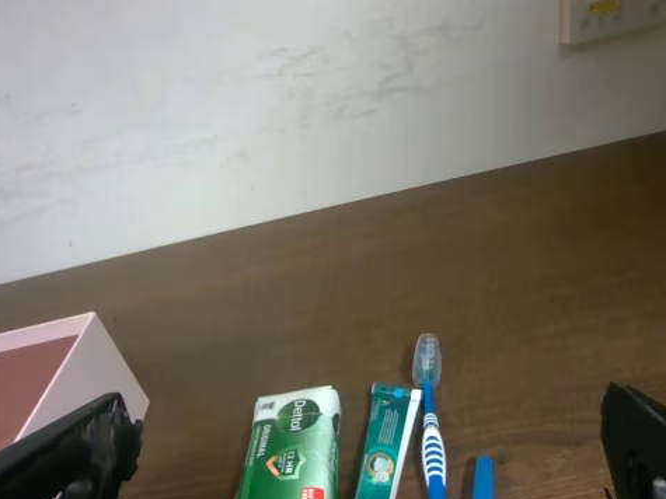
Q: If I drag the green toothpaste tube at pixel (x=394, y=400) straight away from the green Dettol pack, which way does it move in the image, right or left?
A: right
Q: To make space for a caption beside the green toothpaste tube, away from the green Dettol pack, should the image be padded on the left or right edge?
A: right
